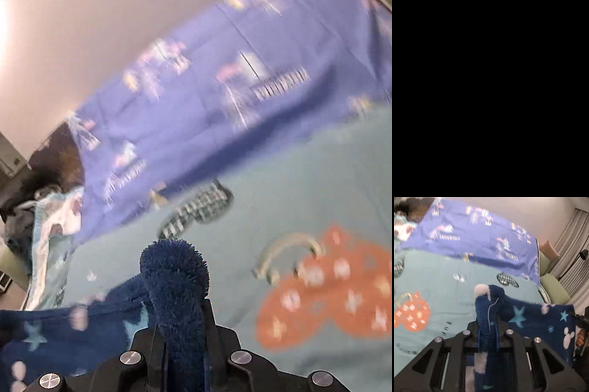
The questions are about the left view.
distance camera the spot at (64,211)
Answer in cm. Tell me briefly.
The camera is 120.7 centimetres from the spot at (64,211).

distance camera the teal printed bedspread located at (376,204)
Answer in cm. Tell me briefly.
The camera is 25.5 centimetres from the teal printed bedspread located at (376,204).

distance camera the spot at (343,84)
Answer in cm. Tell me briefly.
The camera is 57.8 centimetres from the spot at (343,84).

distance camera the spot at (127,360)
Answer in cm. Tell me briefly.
The camera is 6.9 centimetres from the spot at (127,360).

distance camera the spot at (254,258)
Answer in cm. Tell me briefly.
The camera is 29.2 centimetres from the spot at (254,258).

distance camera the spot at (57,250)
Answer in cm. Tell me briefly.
The camera is 105.7 centimetres from the spot at (57,250).

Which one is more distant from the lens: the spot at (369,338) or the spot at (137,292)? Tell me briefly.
I think the spot at (137,292).

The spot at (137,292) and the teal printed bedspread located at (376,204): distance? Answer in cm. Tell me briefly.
The distance is about 28.1 centimetres.

